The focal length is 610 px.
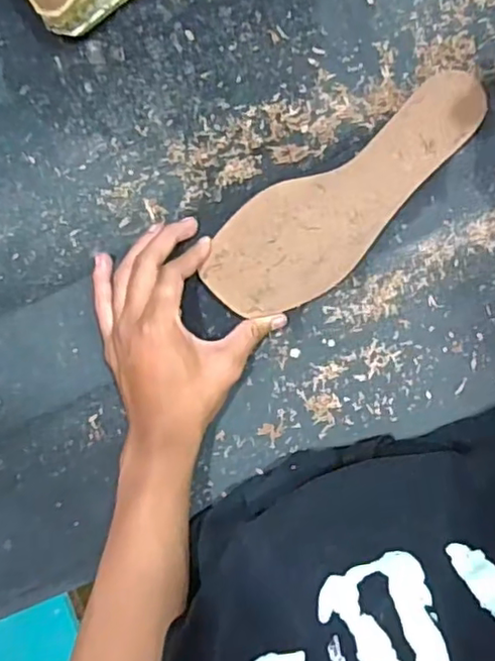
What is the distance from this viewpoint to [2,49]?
1.529 ft

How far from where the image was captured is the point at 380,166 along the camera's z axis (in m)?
0.44

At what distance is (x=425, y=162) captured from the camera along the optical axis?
441 millimetres

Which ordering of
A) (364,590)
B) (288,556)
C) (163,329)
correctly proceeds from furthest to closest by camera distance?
(163,329), (288,556), (364,590)

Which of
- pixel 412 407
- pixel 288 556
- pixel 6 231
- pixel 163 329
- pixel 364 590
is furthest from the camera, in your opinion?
pixel 6 231

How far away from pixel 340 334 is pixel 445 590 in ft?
0.78

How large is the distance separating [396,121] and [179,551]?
0.34 meters

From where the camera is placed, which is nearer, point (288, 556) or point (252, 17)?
point (288, 556)

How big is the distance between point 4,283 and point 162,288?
0.524ft

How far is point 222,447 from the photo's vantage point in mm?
477

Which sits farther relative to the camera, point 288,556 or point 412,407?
point 412,407

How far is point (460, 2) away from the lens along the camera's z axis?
47.0cm

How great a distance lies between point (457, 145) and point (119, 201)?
263mm

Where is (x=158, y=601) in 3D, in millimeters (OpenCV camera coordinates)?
(-56, 174, 389)

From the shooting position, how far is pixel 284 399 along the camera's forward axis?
47.0 centimetres

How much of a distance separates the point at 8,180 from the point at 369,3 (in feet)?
1.02

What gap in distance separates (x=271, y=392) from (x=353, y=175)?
0.17m

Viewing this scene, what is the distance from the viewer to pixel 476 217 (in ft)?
1.49

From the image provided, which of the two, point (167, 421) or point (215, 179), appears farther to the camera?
point (215, 179)

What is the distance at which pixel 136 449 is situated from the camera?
434mm

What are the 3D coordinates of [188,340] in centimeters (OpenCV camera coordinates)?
(-4.1, 0.7, 42.8)

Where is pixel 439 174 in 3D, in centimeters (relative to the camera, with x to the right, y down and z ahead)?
(14.5, -11.7, 44.9)

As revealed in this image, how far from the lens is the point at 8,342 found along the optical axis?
0.48 meters
